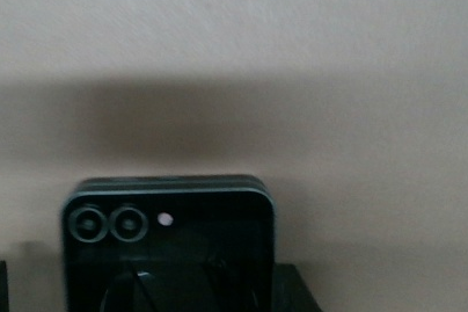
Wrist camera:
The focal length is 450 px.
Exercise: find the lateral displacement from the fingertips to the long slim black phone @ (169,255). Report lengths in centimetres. Right: 1.1 centimetres.
